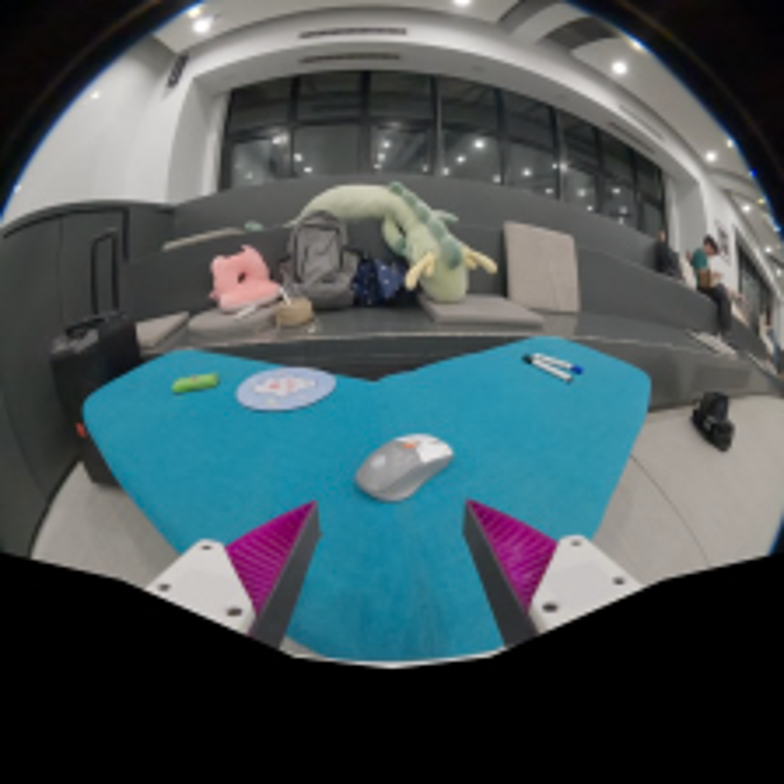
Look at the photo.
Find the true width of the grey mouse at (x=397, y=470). Maybe 2.4 inches.
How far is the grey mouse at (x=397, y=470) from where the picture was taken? About 12.9 inches from the camera.
